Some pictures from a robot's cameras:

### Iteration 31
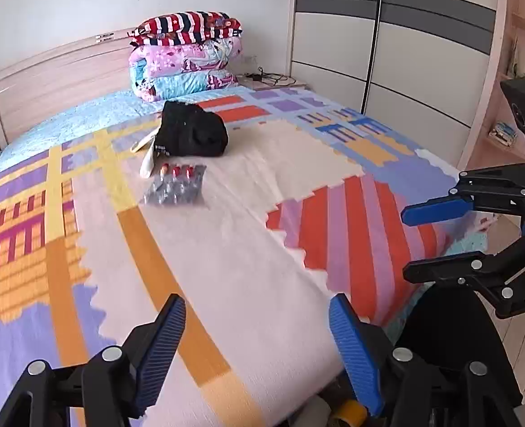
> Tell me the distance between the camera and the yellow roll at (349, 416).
29.6 cm

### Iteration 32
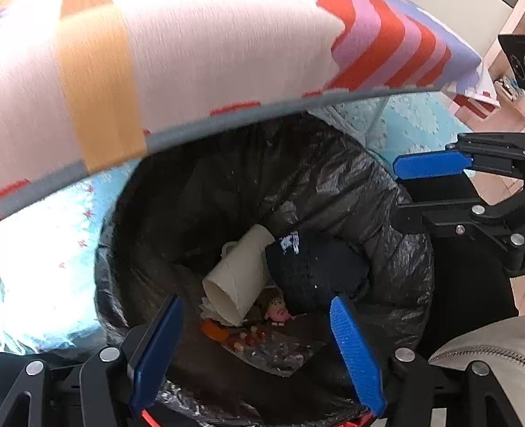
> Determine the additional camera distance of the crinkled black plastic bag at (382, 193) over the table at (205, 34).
14.1 cm
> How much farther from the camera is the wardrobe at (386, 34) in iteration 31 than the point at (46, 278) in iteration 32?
124.0 cm
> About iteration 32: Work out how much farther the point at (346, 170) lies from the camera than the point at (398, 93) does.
4.3 cm
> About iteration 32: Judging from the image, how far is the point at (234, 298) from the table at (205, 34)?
21.5 cm
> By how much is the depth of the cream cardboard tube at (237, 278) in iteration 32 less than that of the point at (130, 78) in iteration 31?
133.8 cm
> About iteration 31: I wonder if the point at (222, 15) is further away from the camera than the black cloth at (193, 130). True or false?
true
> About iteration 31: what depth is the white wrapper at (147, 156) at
32.1 cm
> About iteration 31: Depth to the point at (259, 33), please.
196.9 cm
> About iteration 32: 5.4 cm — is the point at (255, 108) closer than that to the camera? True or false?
false
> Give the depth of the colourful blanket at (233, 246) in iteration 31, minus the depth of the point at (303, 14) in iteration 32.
13.4 cm
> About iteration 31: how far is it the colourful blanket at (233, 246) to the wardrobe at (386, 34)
199.1 cm
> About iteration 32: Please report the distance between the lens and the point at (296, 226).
28.5 cm
